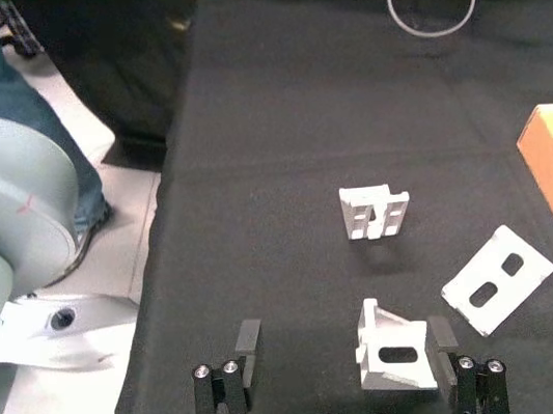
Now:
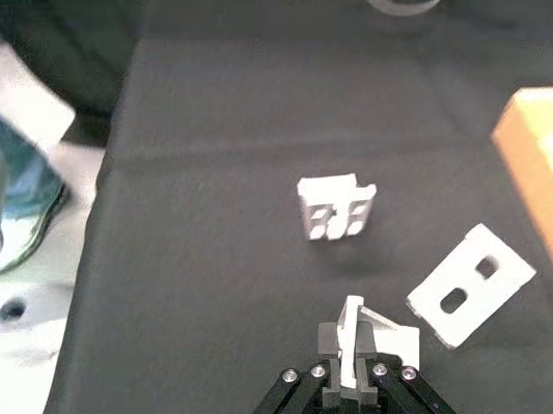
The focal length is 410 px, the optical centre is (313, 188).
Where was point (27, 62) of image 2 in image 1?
[74, 90]
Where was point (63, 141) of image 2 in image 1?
[103, 164]
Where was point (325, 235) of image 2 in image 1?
[365, 236]
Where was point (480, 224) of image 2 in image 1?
[503, 226]
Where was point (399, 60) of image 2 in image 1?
[427, 79]
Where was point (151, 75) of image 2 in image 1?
[204, 98]
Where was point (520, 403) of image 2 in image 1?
[548, 387]
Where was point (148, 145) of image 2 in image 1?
[204, 159]
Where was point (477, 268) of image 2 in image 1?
[503, 265]
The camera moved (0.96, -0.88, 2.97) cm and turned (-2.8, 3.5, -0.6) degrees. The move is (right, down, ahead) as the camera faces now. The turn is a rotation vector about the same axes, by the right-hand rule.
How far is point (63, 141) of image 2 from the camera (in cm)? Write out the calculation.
Match in image 1: (103, 164)
Lens distortion: small
Corrected for the turn = (103, 164) rotated by (2.8, -3.5, 0.6) degrees = (70, 140)
Disparity in x = 70 - 63 = 7 px, too small to triangulate
Estimated depth ~ 118.0 cm
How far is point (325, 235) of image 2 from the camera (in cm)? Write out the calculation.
Match in image 1: (365, 236)
Lens distortion: small
Corrected for the turn = (365, 236) rotated by (2.8, -3.5, 0.6) degrees = (339, 216)
Disparity in y = 216 - 235 = -19 px
Pixels from centre = 216 - 188 = 28 px
Depth = (focal length * move down - pixels from centre * move ahead) / disparity = (410 * (-0.88) - 28 * 2.97) / (-19) = (-360.8 - 83.16) / (-19) = -443.96 / (-19) = 23.4 cm
